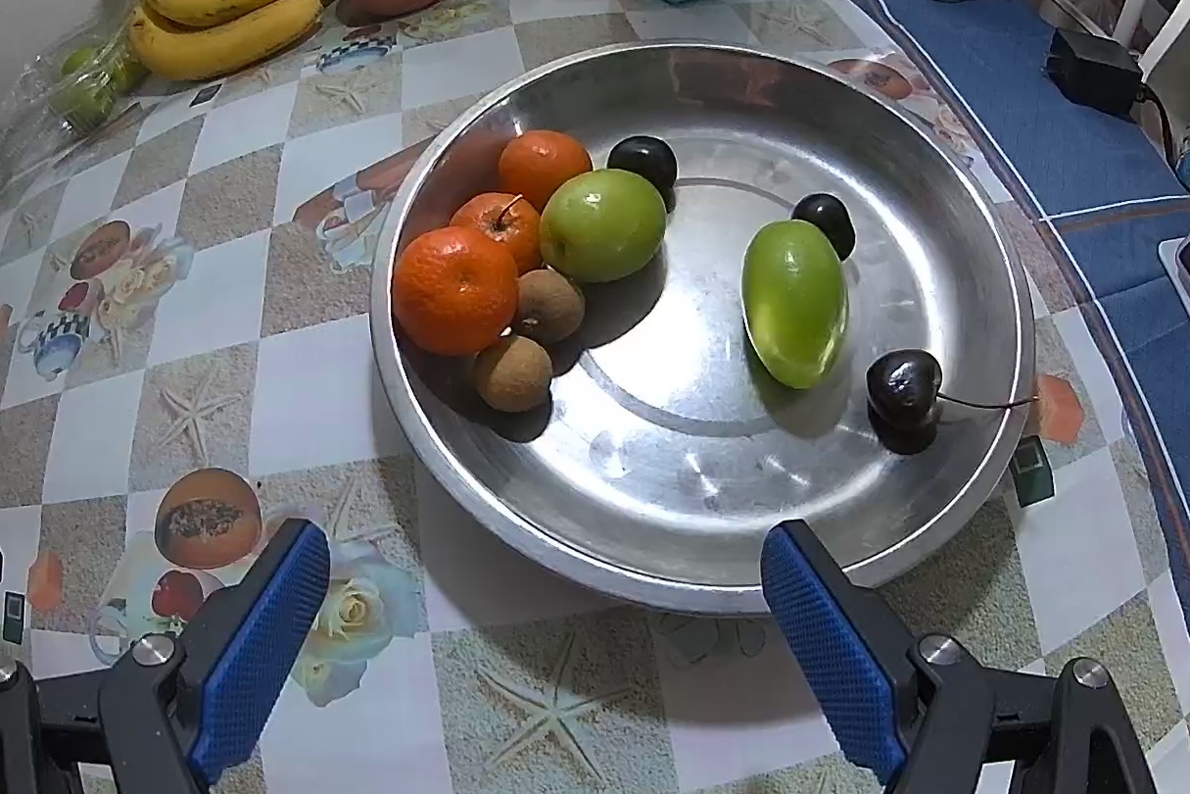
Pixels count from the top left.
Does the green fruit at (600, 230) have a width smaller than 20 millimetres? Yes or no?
no
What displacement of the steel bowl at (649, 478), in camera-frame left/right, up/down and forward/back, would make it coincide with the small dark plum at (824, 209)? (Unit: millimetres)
right 69, up 93, forward 11
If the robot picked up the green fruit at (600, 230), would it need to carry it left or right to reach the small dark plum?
right
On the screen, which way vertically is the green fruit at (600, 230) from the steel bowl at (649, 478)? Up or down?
up
